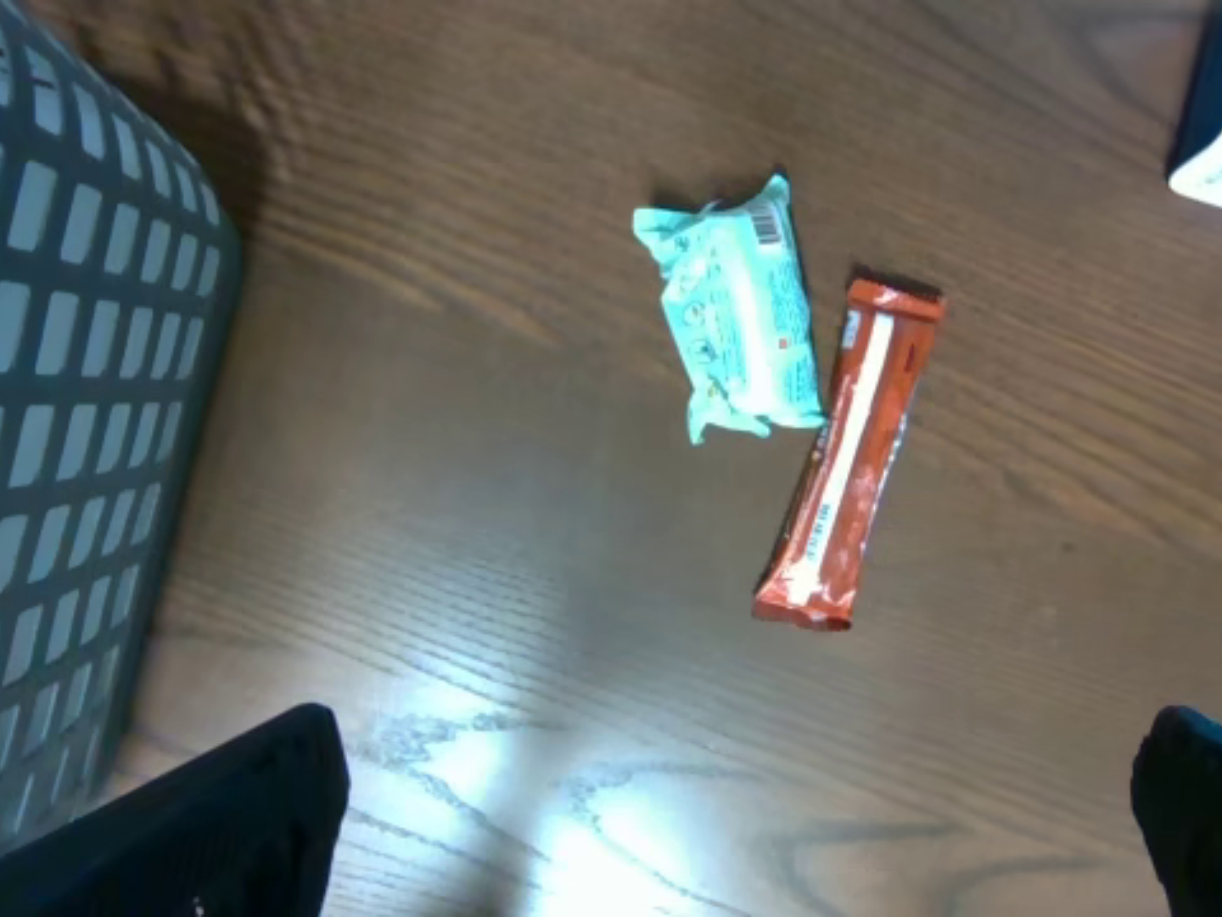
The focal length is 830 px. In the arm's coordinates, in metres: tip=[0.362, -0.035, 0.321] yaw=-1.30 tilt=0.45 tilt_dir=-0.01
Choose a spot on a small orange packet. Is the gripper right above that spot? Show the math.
Small orange packet: pixel (892, 319)
Where the gripper would land: (647, 506)
Gap right in the image ≈ 0.121 m
Gap up in the image ≈ 0.096 m
Image right, in the arm's axes = (cos(yaw), sin(yaw)) = (cos(-1.30), sin(-1.30)) = (0.267, -0.964)
Image up, in the arm's axes = (-sin(yaw), cos(yaw)) = (0.964, 0.267)
Move = gap right × image right + gap up × image up = 0.121 × (0.267, -0.964) + 0.096 × (0.964, 0.267) = (0.125, -0.091) m
New position = tip + move = (0.362, -0.035) + (0.125, -0.091) = (0.487, -0.126) m
Distance to move = √(0.125² + (-0.091)²) = 0.155 m
Lined up (within 0.02 m)? 0.155 ≥ 0.02, so no
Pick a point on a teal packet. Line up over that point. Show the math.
Teal packet: pixel (721, 250)
Where the gripper would land: (647, 506)
Gap right in the image ≈ 0.032 m
Gap up in the image ≈ 0.123 m
Image right, in the arm's axes = (cos(yaw), sin(yaw)) = (cos(-1.30), sin(-1.30)) = (0.267, -0.964)
Image up, in the arm's axes = (-sin(yaw), cos(yaw)) = (0.964, 0.267)
Move = gap right × image right + gap up × image up = 0.032 × (0.267, -0.964) + 0.123 × (0.964, 0.267) = (0.127, 0.002) m
New position = tip + move = (0.362, -0.035) + (0.127, 0.002) = (0.489, -0.033) m
Distance to move = √(0.127² + 0.002²) = 0.127 m
Lined up before moving (within 0.02 m)? 0.127 ≥ 0.02, so no
